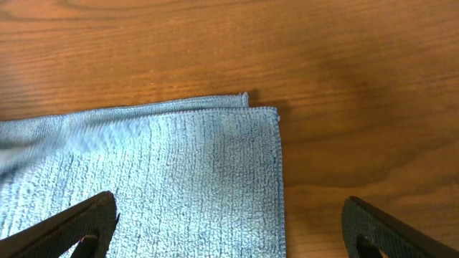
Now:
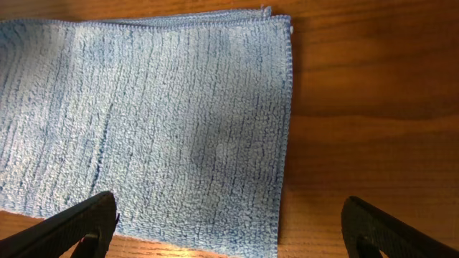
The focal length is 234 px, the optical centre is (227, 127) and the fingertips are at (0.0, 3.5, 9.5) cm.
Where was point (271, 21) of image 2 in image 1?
[260, 111]
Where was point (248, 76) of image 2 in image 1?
[242, 153]
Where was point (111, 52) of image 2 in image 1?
[113, 139]
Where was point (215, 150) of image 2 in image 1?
[221, 224]
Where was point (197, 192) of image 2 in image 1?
out of view
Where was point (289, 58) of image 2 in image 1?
[278, 139]
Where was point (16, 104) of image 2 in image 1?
[11, 198]
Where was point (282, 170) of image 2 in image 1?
[284, 236]
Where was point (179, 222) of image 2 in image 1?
out of view
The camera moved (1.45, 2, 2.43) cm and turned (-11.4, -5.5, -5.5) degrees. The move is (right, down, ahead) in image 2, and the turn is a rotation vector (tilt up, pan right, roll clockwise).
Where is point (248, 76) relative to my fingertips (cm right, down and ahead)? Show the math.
Match in image 1: (242, 153)
Lens distortion: small
Corrected for the turn = (242, 153) rotated by (11.4, 5.5, 5.5) degrees = (264, 109)
Parallax in y = 109 - 76 = 33 px
Pixels from centre = 109 - 127 = -18 px
Depth = (focal length * move down - pixels from centre * move ahead) / parallax = (234 * 2 - (-18) * 2.43) / 33 = (468 - (-43.74)) / 33 = 511.74 / 33 = 15.5 cm
Right of the camera = (x - centre x) * depth / focal length = (248 - 227) * 15.5 / 234 = 1.4 cm
Down from the camera = (y - centre y) * depth / focal length = (76 - 127) * 15.5 / 234 = -3.4 cm
From the fingertips = (right, down, depth) - fingertips = (1.4, -3.4, 15.5) - (0.0, 3.5, 9.5) = (1.4, -6.9, 6.0) cm
Is that point where the fingertips would close? no
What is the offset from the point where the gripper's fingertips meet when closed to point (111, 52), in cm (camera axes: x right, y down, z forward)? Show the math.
Match in image 1: (113, 139)
Lens distortion: small
Corrected for the turn = (113, 139) rotated by (11.4, 5.5, 5.5) degrees = (140, 83)
Parallax in y = 83 - 52 = 31 px
Pixels from centre = 83 - 127 = -44 px
Depth = (focal length * move down - pixels from centre * move ahead) / parallax = (234 * 2 - (-44) * 2.43) / 31 = (468 - (-106.92)) / 31 = 574.92 / 31 = 18.5 cm
Right of the camera = (x - centre x) * depth / focal length = (111 - 227) * 18.5 / 234 = -9.2 cm
Down from the camera = (y - centre y) * depth / focal length = (52 - 127) * 18.5 / 234 = -5.9 cm
From the fingertips = (right, down, depth) - fingertips = (-9.2, -5.9, 18.5) - (0.0, 3.5, 9.5) = (-9.2, -9.4, 9.0) cm
Is that point where the fingertips would close? no
